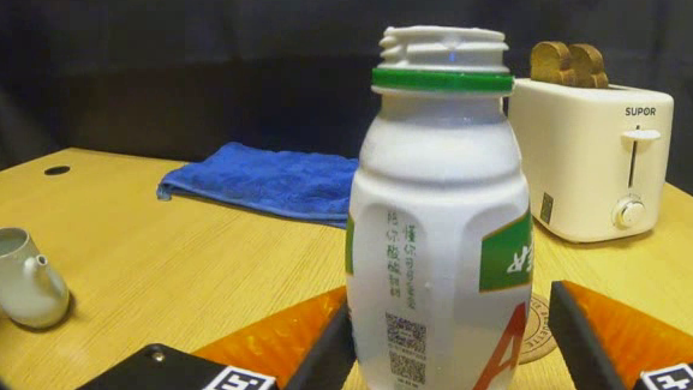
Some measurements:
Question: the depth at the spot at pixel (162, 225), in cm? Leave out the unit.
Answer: 40.9

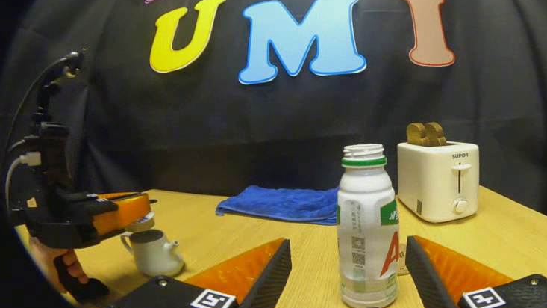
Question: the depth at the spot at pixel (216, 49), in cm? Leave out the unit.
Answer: 66.6

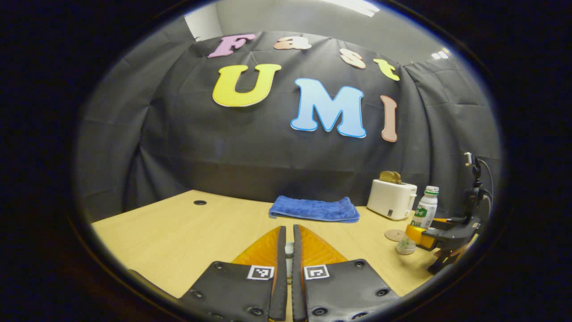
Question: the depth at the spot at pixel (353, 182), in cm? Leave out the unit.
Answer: 64.5

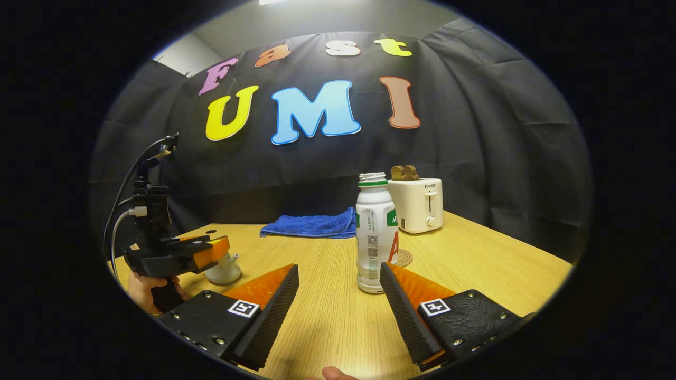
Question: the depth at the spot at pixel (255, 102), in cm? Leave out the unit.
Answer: 58.5

